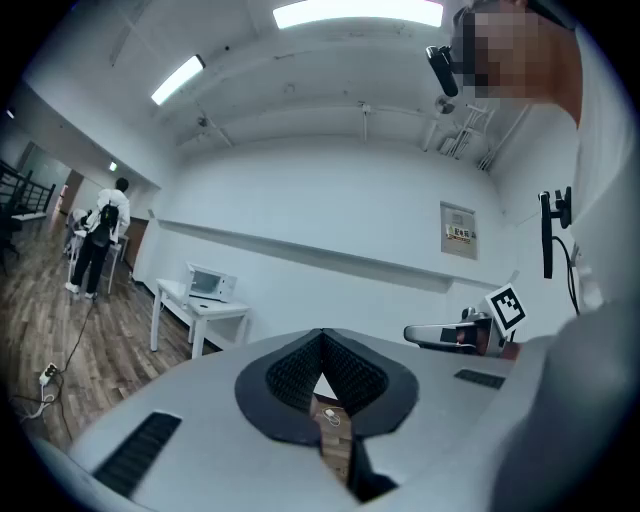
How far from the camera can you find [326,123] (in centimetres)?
154.3

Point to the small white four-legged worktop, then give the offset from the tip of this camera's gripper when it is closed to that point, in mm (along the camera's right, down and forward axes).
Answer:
(214, 308), offset (-801, 344, 840)

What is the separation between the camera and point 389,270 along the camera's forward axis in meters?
1.30

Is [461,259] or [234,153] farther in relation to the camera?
[234,153]

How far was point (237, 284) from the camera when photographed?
61.37 inches

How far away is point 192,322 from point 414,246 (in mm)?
2497

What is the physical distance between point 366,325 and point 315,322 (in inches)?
18.11

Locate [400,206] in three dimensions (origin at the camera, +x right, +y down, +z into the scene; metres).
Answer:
(0.748, -0.461, 1.297)

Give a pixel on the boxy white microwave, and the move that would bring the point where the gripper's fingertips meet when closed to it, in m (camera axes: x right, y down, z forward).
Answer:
(212, 284), offset (-1.008, 0.218, 1.089)

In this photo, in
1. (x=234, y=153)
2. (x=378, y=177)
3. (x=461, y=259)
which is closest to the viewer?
(x=461, y=259)

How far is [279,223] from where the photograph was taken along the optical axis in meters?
1.48

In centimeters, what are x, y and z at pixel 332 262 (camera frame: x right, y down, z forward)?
(10.5, 7.0, 142.2)

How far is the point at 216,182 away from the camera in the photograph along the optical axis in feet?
6.23

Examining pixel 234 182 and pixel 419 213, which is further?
pixel 234 182

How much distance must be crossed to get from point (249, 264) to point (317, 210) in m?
0.95

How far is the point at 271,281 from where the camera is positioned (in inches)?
58.77

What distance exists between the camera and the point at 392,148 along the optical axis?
1.48 meters

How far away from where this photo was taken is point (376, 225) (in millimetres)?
1296

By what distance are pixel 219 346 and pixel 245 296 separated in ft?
2.45
